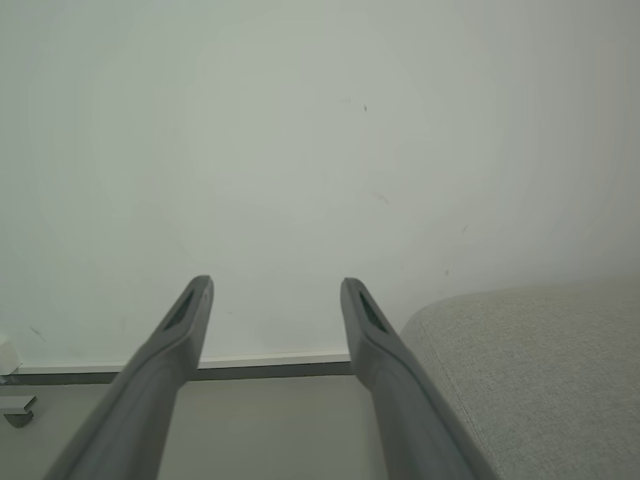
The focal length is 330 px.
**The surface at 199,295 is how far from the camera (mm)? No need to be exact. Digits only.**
91

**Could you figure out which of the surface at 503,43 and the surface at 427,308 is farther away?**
surface at 503,43

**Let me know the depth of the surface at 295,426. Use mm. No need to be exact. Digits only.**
661

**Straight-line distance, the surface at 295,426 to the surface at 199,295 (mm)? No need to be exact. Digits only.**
687

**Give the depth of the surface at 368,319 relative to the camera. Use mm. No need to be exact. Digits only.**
91

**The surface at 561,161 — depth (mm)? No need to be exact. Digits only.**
630

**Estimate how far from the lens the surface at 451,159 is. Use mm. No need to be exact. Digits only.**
628

